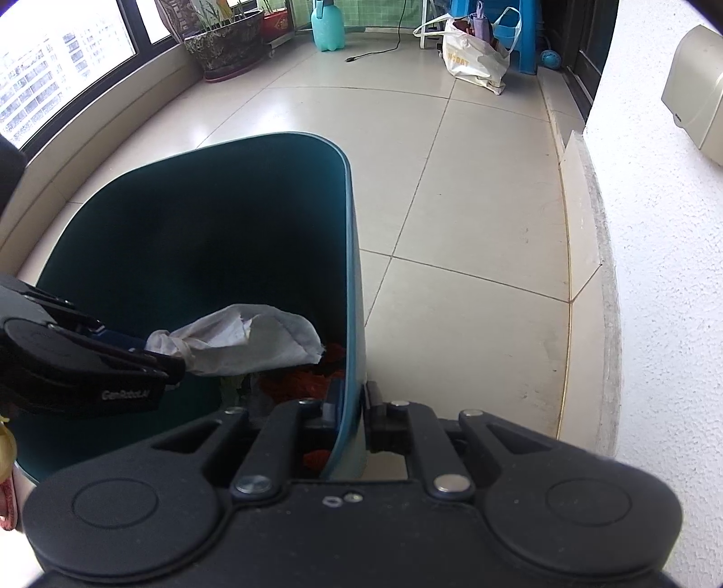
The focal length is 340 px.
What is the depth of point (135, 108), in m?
0.798
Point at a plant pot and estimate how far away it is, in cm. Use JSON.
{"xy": [229, 49], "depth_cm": 85.8}
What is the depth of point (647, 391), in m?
0.216
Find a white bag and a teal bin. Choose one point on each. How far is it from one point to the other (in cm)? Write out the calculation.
White bag: at (239, 339), depth ~ 20.8 cm
Teal bin: at (252, 219), depth ~ 23.1 cm
Gap across the image ~ 8.6 cm
Depth gap = 23.1 - 20.8 = 2.3 cm
Straight-line distance = sqrt(gap across the image**2 + depth gap**2) = sqrt(8.6**2 + 2.3**2) = 8.9 cm
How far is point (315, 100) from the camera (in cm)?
75.7
